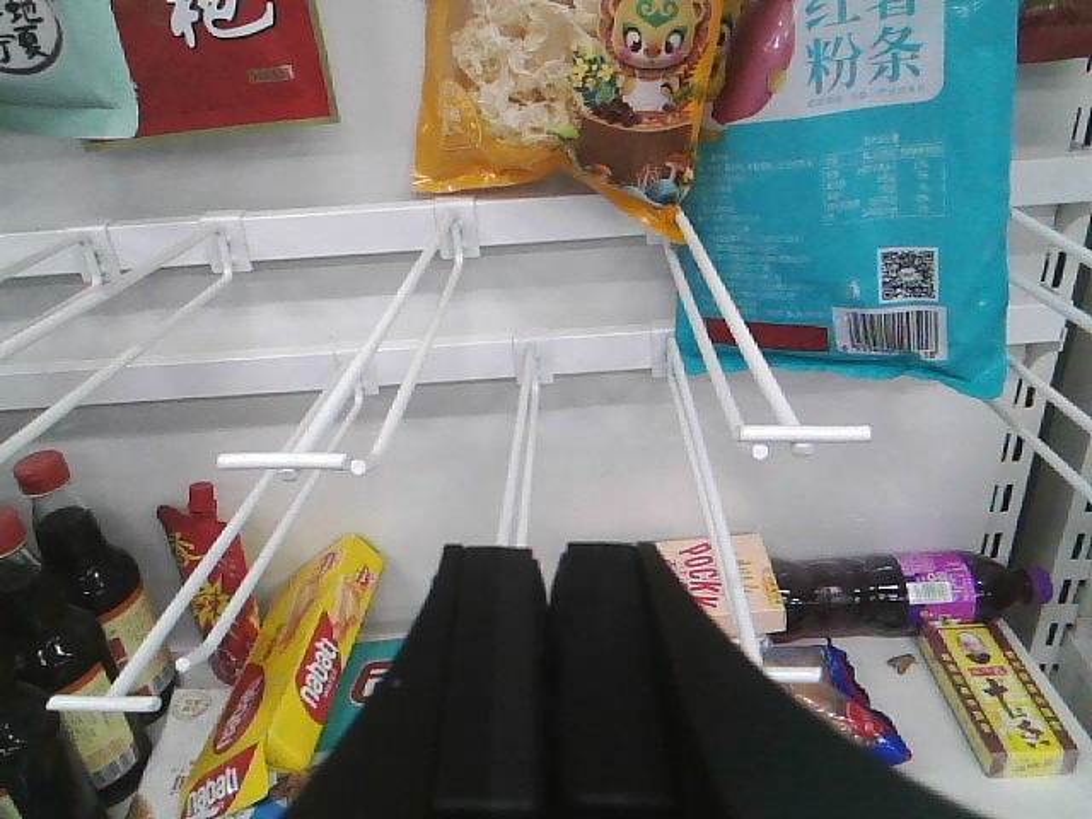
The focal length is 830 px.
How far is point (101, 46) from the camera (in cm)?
28.5
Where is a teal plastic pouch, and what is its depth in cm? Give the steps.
Pixel: (847, 205)
Edges: (694, 188), (1007, 199)
Size in pixels = sqrt((1007 - 694)**2 + (199 - 188)**2) = 313 px
Actual size ~ 15.7 cm
Depth = focal length * actual size / size in pixels = 830 * 15.7 / 313 = 41.6 cm
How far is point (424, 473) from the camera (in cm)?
66.0
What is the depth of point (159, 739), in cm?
61.7
